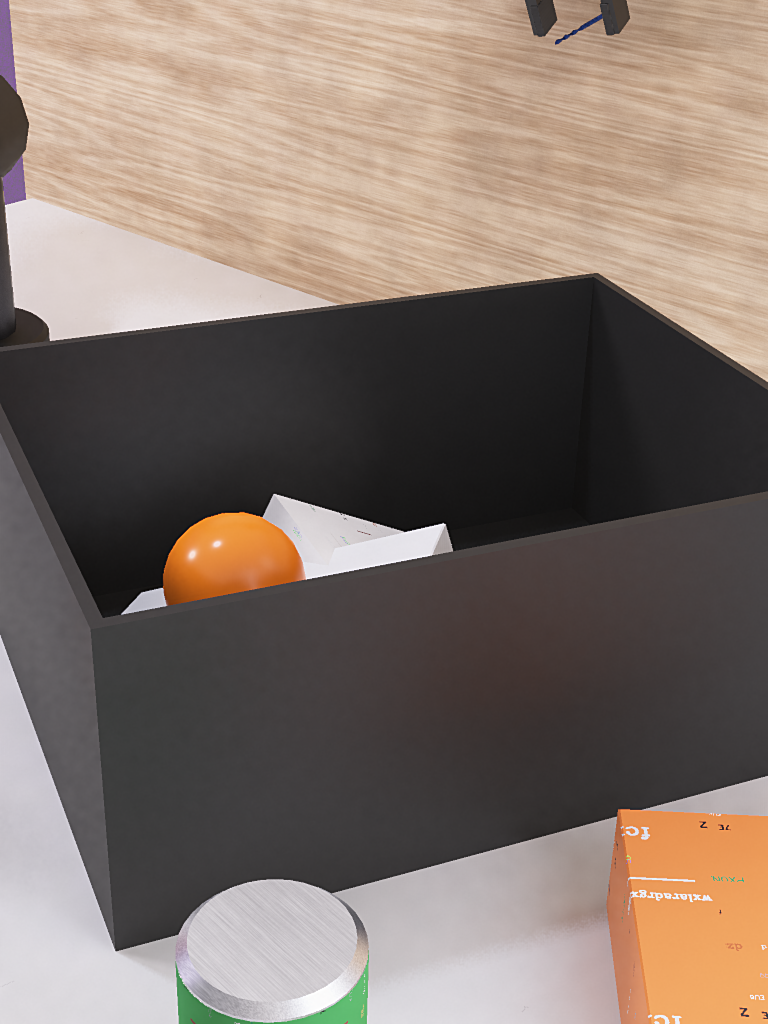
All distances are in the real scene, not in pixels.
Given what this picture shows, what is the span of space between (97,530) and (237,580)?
0.228 m

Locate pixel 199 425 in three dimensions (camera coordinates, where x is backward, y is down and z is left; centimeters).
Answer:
(-91.3, -5.2, 11.0)

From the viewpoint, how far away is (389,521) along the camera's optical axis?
1000mm

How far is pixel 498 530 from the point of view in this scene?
1025mm

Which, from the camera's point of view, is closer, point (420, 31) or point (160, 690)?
point (160, 690)

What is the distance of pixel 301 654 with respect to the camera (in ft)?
2.123

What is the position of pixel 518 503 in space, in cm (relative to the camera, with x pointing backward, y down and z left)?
(-103.5, -0.6, -9.1)

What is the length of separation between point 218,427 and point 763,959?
460 millimetres

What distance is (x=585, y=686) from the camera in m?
0.722

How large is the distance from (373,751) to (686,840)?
0.143 m

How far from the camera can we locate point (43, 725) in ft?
2.577

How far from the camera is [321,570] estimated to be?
2.700 feet

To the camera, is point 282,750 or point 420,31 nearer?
point 282,750

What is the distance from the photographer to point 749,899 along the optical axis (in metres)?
0.638

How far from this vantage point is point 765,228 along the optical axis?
1083 millimetres

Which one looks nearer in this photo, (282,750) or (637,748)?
(282,750)

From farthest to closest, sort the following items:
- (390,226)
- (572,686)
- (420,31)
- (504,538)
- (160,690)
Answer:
1. (390,226)
2. (420,31)
3. (504,538)
4. (572,686)
5. (160,690)

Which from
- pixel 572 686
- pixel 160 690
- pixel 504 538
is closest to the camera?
pixel 160 690

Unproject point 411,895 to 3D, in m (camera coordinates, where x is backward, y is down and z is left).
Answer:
(-0.718, 0.180, -0.013)

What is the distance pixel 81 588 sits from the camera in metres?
0.627

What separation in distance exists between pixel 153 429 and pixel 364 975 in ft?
1.491

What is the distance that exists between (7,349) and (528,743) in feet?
1.188

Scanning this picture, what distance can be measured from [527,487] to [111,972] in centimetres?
47.4
